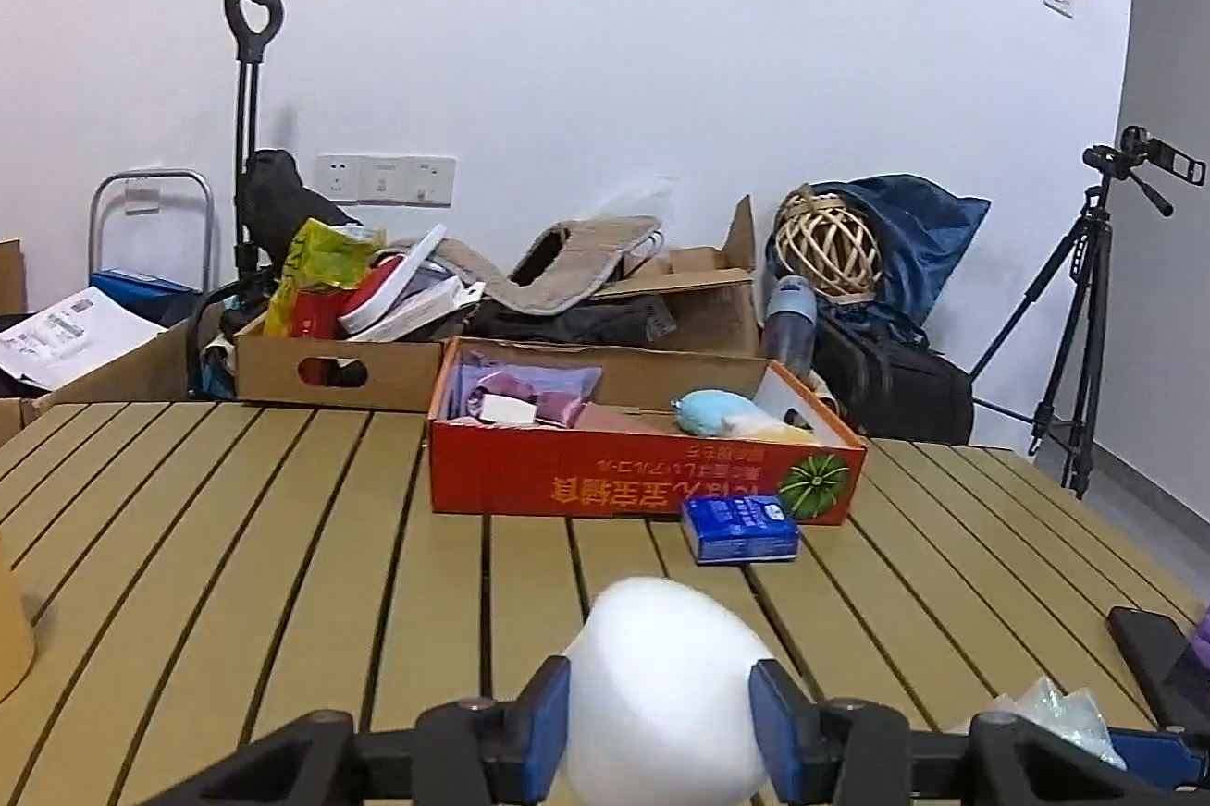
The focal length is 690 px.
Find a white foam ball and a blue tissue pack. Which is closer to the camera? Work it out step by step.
White foam ball: pixel (665, 703), depth ≈ 13.9 cm
Blue tissue pack: pixel (741, 530), depth ≈ 47.8 cm
Comparison: 13.9 < 47.8
Closer: white foam ball
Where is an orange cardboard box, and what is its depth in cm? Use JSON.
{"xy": [642, 482], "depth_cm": 49.8}
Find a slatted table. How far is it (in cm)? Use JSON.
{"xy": [253, 555], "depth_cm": 39.6}
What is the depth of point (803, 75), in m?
1.08
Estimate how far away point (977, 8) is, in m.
1.03
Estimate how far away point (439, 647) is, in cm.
35.8
